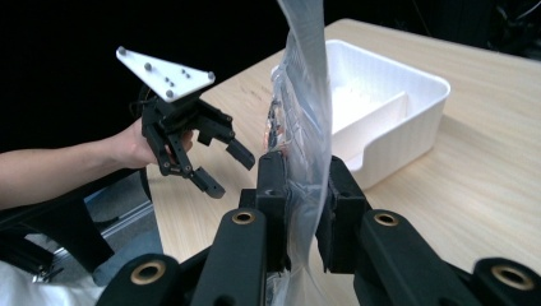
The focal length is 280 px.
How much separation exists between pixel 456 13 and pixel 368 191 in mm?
1332

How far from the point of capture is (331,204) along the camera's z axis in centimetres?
7.9

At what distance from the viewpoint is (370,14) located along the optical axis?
1.529m

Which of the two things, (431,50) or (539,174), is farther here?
(431,50)

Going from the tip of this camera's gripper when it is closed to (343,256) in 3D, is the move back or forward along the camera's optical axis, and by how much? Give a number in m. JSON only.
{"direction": "back", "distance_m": 0.033}

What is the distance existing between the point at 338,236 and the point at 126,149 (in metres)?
0.362

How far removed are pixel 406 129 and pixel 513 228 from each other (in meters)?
0.136

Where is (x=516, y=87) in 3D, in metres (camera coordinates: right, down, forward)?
(0.347, -0.092, 0.388)

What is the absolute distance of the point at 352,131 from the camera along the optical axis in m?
0.348

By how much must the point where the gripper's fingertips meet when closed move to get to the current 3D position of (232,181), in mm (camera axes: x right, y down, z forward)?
(-66, 38, 317)

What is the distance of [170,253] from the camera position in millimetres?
369

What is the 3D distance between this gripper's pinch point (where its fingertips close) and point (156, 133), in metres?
0.245

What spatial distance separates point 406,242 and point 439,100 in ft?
0.912

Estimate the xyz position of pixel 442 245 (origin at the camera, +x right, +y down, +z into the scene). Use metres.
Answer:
(0.171, 0.092, 0.273)

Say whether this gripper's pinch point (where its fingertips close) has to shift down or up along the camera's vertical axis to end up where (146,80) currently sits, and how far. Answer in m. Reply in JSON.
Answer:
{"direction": "up", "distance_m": 0.079}

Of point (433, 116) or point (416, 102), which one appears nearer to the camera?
point (433, 116)

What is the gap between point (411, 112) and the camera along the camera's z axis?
0.367 metres

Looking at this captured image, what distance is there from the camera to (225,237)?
63 mm

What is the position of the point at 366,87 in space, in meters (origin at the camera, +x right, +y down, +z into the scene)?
(0.152, -0.103, 0.434)

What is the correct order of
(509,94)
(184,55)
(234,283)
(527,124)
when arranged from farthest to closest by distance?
(184,55) > (509,94) > (527,124) > (234,283)

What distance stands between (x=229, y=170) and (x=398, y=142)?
0.258m

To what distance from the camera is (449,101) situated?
1.338 feet

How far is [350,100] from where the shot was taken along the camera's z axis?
0.473 meters

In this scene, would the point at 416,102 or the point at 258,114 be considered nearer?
the point at 416,102

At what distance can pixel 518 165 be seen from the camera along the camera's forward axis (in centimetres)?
30.7

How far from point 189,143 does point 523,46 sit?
173.7 centimetres

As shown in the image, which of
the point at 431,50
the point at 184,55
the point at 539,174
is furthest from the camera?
the point at 184,55
